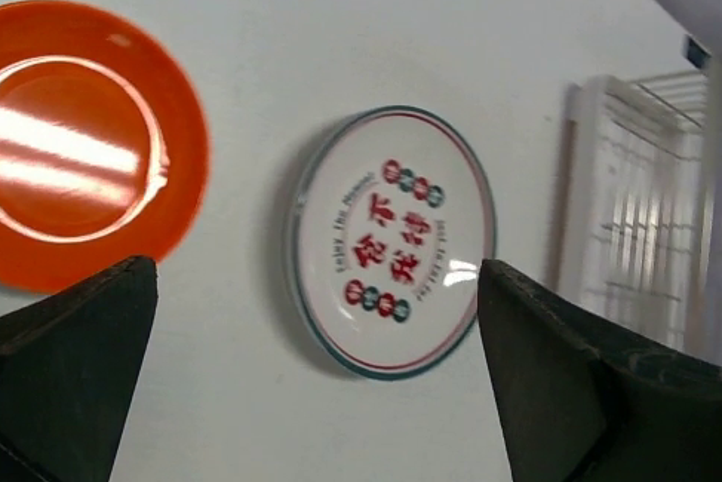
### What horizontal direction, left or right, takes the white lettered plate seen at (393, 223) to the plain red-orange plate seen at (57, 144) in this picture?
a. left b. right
a. left

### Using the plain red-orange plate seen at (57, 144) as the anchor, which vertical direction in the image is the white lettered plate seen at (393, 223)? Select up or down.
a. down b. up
a. down

